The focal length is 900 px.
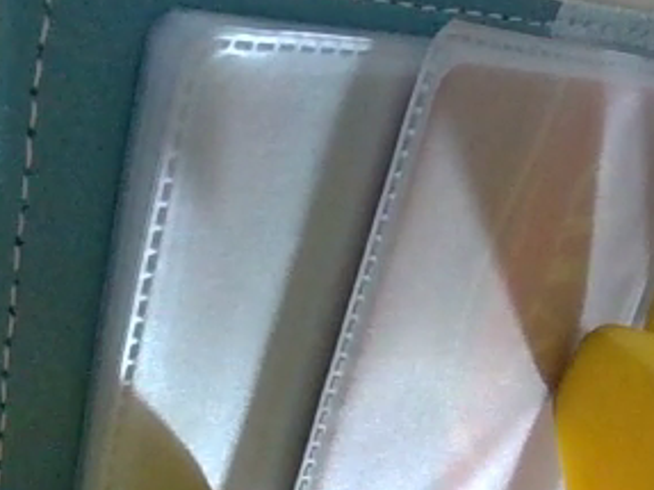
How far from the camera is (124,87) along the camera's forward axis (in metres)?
0.07

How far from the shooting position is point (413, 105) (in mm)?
83

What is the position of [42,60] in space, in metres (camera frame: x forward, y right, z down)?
(0.064, -0.021, -0.013)

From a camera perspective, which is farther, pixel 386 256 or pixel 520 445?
pixel 520 445

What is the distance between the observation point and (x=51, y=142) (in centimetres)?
6.7

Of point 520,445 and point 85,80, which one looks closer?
point 85,80

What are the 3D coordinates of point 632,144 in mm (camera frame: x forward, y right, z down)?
(105, 36, -12)

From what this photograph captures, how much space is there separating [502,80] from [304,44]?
0.079ft

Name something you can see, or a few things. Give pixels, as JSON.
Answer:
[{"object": "raised clear sleeve", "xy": [504, 270]}]

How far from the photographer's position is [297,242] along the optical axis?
0.08 m

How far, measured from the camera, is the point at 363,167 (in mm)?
82

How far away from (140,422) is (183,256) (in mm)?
17

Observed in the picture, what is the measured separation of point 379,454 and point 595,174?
41 mm

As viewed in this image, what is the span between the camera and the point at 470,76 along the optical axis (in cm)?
8.5

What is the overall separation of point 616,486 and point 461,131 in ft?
0.16

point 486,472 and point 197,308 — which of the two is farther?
point 486,472

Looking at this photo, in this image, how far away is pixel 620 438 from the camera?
0.11 metres

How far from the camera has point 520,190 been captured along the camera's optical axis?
0.10 m
